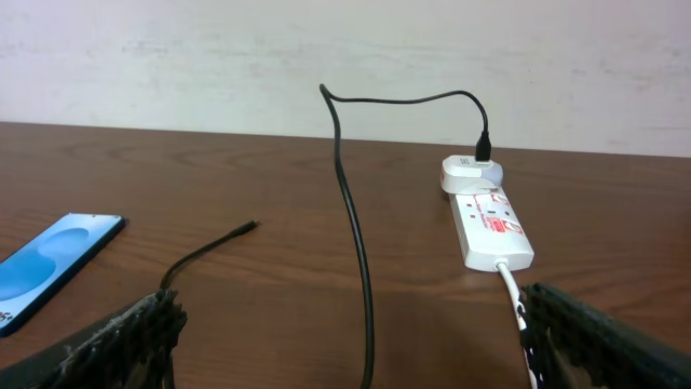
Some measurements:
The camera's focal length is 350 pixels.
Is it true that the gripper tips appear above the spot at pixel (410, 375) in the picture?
yes

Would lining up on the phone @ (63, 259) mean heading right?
no

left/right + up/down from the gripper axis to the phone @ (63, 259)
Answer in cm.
left: 27.4 centimeters, down: 12.9 centimeters

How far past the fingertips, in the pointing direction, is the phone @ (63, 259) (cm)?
20.7 centimeters

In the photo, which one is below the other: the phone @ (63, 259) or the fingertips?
the fingertips

